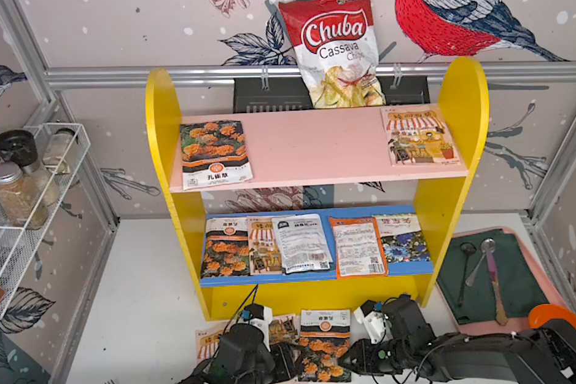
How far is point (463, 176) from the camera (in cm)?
74.0
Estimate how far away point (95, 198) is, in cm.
120.2
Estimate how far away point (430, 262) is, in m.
0.937
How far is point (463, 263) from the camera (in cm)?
112.2
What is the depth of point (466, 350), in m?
0.644
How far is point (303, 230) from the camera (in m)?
0.997
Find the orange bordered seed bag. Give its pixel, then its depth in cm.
(357, 242), 98.1 cm
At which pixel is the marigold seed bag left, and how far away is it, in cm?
(214, 152), 77.2 cm
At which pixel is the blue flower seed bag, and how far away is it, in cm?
(406, 253), 95.1 cm
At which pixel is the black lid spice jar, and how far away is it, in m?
(13, 144), 0.748 m
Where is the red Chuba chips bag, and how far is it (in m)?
(334, 35), 0.834 m
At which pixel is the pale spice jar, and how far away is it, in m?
(58, 156), 0.853 m
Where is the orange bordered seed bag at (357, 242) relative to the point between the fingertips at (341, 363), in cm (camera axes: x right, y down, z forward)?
3.7, -25.4, 4.0
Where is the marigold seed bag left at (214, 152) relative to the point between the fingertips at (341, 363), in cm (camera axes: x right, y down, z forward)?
-23.5, -40.6, -16.9
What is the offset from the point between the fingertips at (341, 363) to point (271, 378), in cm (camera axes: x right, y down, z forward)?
-13.8, -1.5, -16.5
